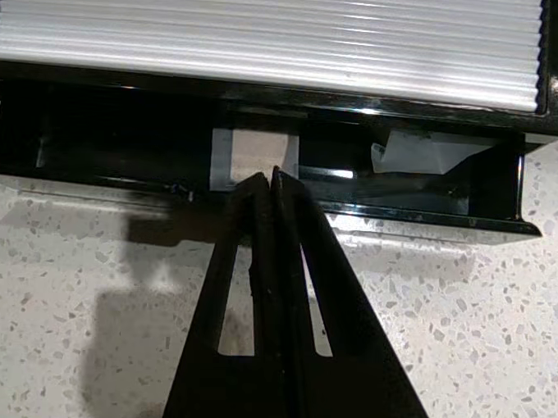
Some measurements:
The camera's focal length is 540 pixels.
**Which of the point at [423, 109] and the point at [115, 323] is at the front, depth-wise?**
Looks like the point at [423, 109].

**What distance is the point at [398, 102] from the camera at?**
Approximately 186 mm.

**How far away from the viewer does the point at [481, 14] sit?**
Close to 192 mm.

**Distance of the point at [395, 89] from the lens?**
Maybe 187 mm.

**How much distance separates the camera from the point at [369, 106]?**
I'd say 185 mm.

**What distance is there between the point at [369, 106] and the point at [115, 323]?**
Estimated: 146 mm.

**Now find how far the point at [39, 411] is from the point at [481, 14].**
My estimate is 241 mm.

